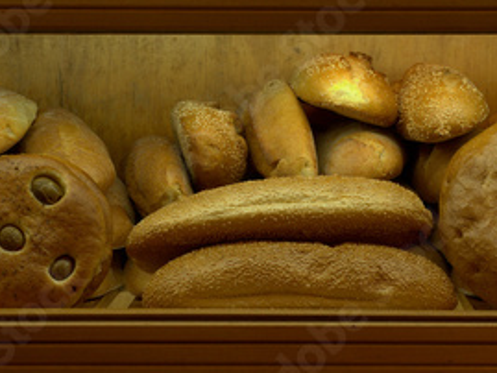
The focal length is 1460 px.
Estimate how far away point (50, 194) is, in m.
1.59
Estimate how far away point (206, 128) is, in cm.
176.3
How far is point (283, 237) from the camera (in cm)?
159.0
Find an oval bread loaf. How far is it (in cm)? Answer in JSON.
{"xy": [283, 216], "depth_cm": 157.5}
